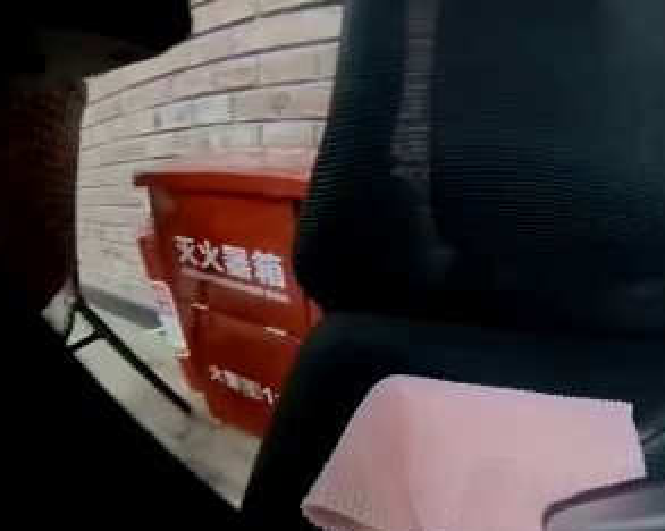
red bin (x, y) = x=228, y=312
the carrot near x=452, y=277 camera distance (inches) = can't see any carrot
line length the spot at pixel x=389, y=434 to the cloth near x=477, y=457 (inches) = 1.5
